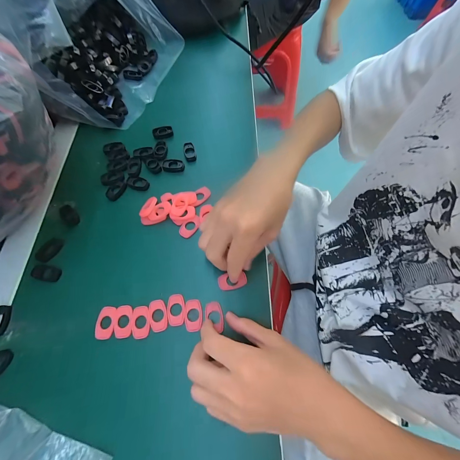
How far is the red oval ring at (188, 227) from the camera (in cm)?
27.7
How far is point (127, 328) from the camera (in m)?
0.231
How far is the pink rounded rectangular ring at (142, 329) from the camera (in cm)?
23.3
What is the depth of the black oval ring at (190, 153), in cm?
32.9
